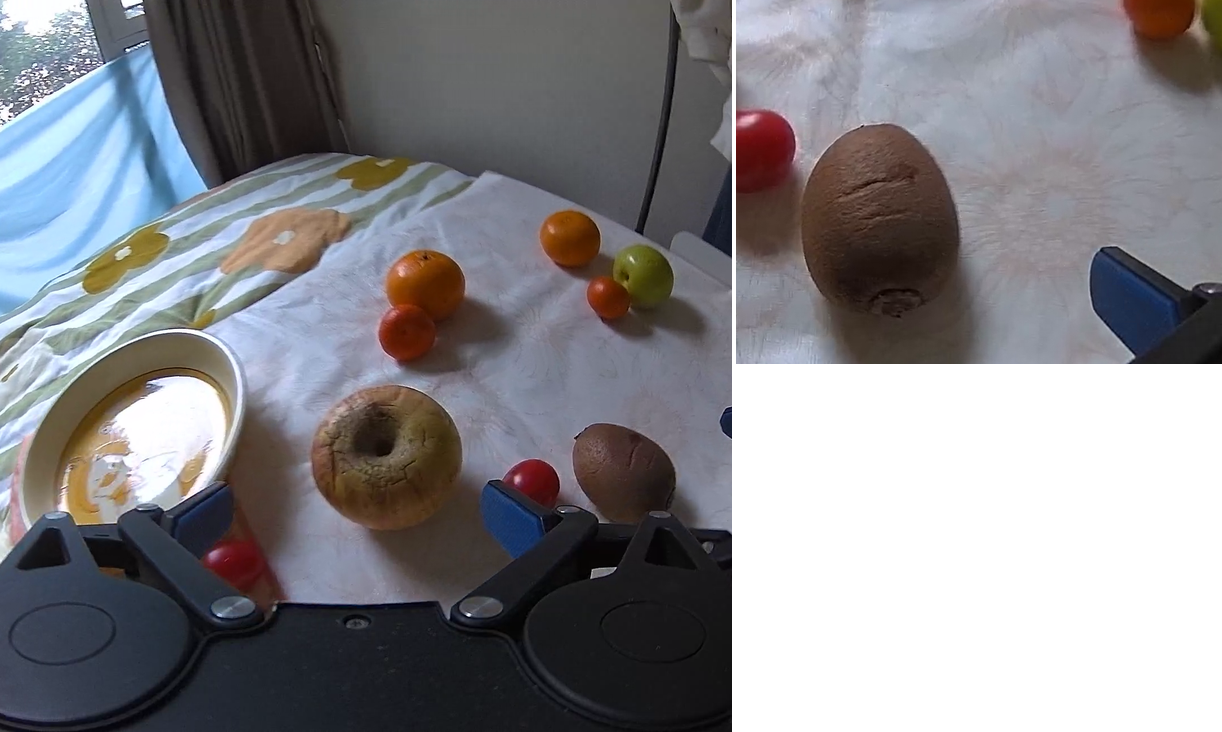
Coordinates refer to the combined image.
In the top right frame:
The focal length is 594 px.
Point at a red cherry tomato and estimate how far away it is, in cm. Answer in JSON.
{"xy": [749, 151], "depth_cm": 20.3}
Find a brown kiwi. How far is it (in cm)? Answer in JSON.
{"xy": [880, 212], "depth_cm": 17.2}
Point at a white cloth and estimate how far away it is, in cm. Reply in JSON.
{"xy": [1015, 70], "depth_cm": 24.7}
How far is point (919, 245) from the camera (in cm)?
17.0
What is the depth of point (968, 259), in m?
0.198
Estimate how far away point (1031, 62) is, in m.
0.249
